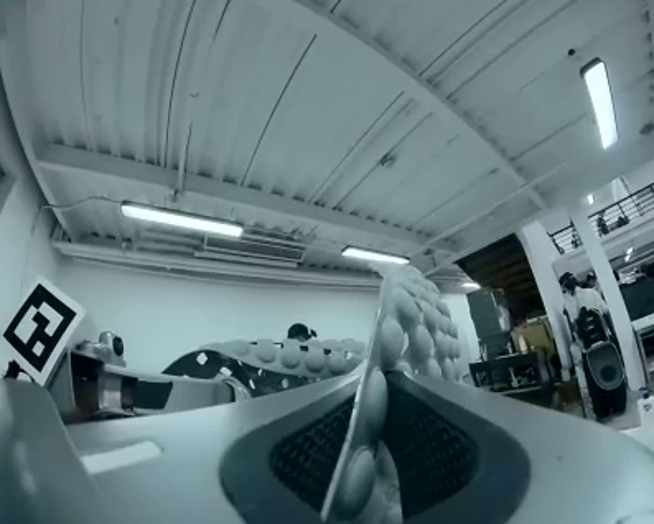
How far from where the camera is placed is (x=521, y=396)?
2.437m

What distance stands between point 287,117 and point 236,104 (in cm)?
37.8

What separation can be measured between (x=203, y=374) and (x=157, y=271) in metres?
3.566

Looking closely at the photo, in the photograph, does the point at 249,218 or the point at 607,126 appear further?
the point at 249,218

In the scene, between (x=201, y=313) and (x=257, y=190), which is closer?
(x=257, y=190)

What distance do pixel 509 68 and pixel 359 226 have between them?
2.219 metres

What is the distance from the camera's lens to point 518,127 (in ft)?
5.476

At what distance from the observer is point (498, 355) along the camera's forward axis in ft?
10.158

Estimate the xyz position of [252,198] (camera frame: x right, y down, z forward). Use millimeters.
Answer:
(-730, -604, 2417)

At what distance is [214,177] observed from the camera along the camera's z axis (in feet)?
7.434

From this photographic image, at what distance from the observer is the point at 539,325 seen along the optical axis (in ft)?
8.400

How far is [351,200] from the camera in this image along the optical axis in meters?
2.717

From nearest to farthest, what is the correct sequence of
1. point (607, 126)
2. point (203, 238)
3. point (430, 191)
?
point (607, 126) → point (430, 191) → point (203, 238)

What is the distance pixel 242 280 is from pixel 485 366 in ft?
11.795

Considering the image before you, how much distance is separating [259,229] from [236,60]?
2.045m

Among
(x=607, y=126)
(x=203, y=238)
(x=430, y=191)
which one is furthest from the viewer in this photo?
(x=203, y=238)

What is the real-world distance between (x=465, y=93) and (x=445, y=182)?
111.7cm

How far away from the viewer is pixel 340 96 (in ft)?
5.155

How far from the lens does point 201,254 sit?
119.41 inches

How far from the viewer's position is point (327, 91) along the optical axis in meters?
1.533

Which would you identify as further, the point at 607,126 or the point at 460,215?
the point at 460,215

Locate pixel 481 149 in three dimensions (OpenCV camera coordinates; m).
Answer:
(1.297, -0.990, 1.752)

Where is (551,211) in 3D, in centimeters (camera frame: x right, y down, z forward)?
(310.6, -70.7, 257.3)
